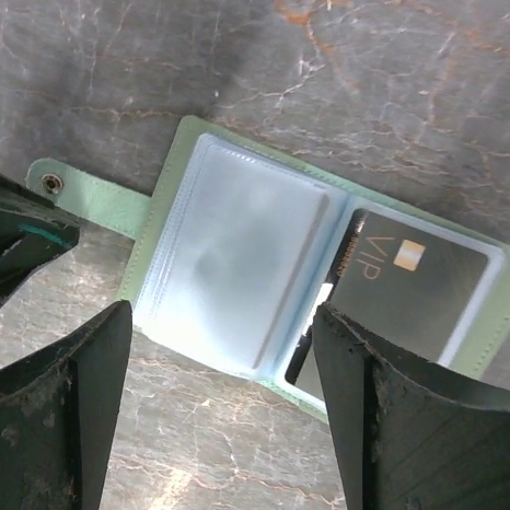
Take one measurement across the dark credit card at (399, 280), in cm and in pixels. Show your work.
Actual span ≈ 6.3 cm
Opposite edges: (338, 253), (463, 309)
Apparent span = √((463 − 338)² + (309 − 253)²) = 137 px
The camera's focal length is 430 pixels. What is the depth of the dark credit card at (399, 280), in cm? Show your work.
Depth = focal length × actual span ÷ apparent span = 430 × 6.3 ÷ 137 = 19.8 cm
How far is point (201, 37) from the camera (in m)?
0.18
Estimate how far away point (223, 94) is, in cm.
18.7
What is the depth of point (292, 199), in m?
0.18
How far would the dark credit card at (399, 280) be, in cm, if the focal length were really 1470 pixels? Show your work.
Depth = focal length × actual span ÷ apparent span = 1470 × 6.3 ÷ 137 = 67.6 cm
